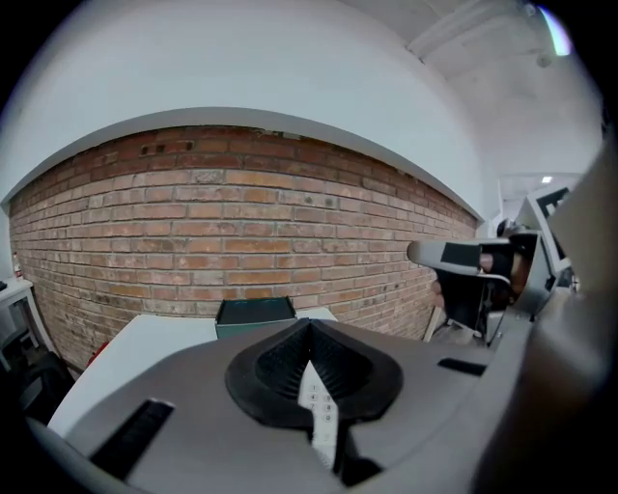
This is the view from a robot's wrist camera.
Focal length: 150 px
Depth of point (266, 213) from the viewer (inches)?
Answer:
19.4 inches
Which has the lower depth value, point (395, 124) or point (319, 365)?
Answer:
point (319, 365)
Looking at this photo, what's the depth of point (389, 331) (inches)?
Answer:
33.5 inches
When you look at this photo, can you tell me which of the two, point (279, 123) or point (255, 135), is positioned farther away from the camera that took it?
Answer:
point (255, 135)
